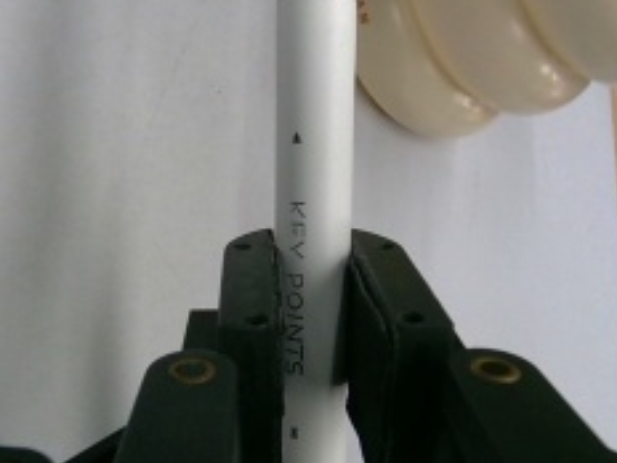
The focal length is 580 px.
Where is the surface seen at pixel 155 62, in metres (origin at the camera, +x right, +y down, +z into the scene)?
(-0.044, -0.048, 0.161)

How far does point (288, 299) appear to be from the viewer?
0.283 feet

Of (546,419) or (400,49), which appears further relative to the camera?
(400,49)

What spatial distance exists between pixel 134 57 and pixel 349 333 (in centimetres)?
10.8

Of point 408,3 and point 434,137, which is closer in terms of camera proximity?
point 408,3

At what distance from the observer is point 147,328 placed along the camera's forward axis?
0.149m

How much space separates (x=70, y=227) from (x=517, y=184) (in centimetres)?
23.5

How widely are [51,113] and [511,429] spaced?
0.125 m

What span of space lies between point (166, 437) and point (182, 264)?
0.105m

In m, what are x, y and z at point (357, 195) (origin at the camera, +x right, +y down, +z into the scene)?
(0.018, -0.013, 0.216)

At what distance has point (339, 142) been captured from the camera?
85 mm

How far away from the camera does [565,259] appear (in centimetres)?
33.4

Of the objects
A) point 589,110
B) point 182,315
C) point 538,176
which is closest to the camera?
point 182,315

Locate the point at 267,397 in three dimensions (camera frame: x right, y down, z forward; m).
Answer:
(-0.005, 0.021, 0.072)

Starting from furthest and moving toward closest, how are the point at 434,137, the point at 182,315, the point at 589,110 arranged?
the point at 589,110 → the point at 434,137 → the point at 182,315

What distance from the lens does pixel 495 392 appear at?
66mm

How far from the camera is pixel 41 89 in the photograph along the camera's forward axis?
0.449 ft

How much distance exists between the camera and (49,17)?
0.141 metres

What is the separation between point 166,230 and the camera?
157 mm

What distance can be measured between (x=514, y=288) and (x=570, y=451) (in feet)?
0.801

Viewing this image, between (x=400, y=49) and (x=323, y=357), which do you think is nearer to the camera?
(x=323, y=357)

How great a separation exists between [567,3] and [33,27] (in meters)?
0.142

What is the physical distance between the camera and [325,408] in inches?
3.48
